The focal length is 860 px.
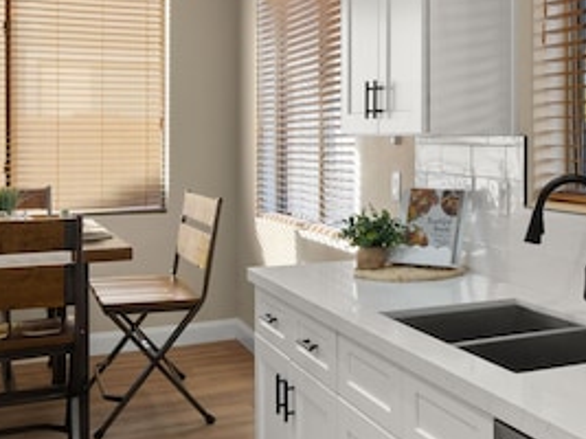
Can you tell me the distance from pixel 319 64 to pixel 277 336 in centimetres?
190

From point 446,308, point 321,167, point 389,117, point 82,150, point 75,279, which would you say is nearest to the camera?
point 446,308

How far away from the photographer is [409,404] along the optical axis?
179 cm

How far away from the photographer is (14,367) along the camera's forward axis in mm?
5110

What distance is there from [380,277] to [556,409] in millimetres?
1236

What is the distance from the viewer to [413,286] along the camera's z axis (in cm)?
248

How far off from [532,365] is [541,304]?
0.93ft

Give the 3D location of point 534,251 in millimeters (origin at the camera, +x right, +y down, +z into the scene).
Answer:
(682, 90, 2376)

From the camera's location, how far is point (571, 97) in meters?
2.32

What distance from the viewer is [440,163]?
115 inches

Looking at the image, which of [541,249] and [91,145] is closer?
[541,249]

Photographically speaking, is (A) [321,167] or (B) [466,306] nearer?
(B) [466,306]

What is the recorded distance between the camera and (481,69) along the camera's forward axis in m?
2.48

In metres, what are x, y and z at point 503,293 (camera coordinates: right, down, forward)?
(0.58, 0.20, 2.34)

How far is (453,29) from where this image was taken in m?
2.43

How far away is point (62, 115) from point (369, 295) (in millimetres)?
3300

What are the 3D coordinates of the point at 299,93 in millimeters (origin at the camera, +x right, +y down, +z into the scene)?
(40, -663, 4490)

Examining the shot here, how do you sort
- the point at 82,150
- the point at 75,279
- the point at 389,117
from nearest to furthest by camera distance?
1. the point at 389,117
2. the point at 75,279
3. the point at 82,150

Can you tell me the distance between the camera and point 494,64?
8.19 feet

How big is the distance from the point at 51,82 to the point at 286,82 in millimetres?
1443

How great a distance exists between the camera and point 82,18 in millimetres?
5150

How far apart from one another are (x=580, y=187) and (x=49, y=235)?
74.0 inches

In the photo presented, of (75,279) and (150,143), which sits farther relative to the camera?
(150,143)
